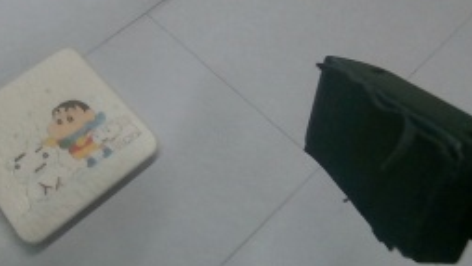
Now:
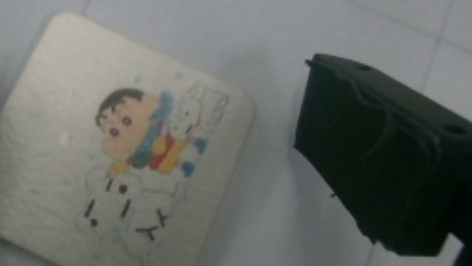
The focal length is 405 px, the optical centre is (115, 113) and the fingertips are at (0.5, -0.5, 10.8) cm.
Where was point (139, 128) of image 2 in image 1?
[75, 126]
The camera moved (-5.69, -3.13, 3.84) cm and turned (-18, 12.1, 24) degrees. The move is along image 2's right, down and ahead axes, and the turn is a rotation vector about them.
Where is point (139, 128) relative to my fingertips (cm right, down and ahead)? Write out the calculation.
In image 1: (75, 126)
Lens distortion: small
Without the rotation = (75, 126) rotated by (18, -12.1, -24) degrees = (-34, 32)
Shift in x = -34 - 139 = -173 px
Pixels from centre = -34 - 115 = -149 px
Depth = (focal length * move right - pixels from centre * move ahead) / shift = (405 * (-5.69) - (-149) * 3.84) / (-173) = (-2304.45 - (-572.16)) / (-173) = -1732.29 / (-173) = 10.0 cm
Right of the camera = (x - centre x) * depth / focal length = (139 - 115) * 10.0 / 405 = 0.6 cm
Down from the camera = (y - centre y) * depth / focal length = (128 - 113) * 10.0 / 405 = 0.4 cm
From the fingertips = (right, down, depth) - fingertips = (0.6, 0.4, 10.0) - (0.5, -0.5, 10.8) = (0.1, 0.9, -0.8) cm
If I closed now, would that point be between the fingertips? yes
